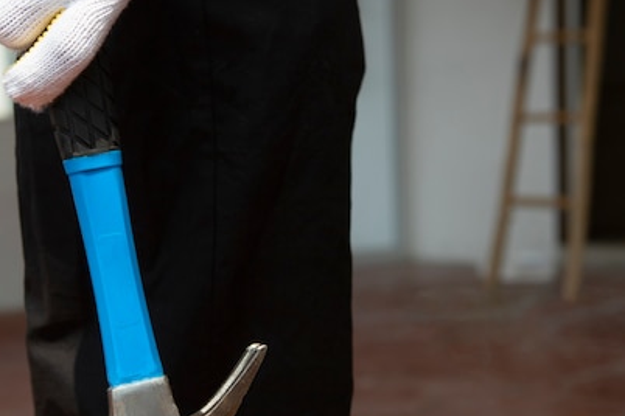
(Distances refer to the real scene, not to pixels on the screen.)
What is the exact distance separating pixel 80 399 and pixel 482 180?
5507 millimetres

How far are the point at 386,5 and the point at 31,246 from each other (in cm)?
580

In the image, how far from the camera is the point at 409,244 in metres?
6.61

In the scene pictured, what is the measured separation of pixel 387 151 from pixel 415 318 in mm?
2418

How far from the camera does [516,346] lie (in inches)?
137

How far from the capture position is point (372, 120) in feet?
21.7

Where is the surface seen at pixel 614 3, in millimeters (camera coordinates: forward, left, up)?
(7779, -1830, 1237)

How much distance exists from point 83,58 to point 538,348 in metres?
2.89

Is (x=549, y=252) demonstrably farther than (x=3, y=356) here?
Yes

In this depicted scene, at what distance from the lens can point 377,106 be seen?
6578mm

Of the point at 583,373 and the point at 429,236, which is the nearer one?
the point at 583,373

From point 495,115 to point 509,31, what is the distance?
40cm

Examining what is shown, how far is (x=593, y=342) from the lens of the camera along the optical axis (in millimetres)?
3535

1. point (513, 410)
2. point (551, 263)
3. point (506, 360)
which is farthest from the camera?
point (551, 263)

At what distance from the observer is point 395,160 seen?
21.5 ft

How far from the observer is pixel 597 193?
802 cm

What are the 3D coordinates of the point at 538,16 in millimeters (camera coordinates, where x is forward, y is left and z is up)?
(5907, -1039, 882)

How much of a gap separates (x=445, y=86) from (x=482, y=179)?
20.2 inches

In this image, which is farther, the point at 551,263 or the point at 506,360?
the point at 551,263

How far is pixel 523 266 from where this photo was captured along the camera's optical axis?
17.9 ft

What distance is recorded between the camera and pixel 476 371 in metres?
3.11

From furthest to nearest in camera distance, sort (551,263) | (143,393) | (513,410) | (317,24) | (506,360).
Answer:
(551,263) > (506,360) > (513,410) > (317,24) > (143,393)

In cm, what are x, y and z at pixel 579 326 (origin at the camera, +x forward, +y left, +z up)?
(386, -80, -36)
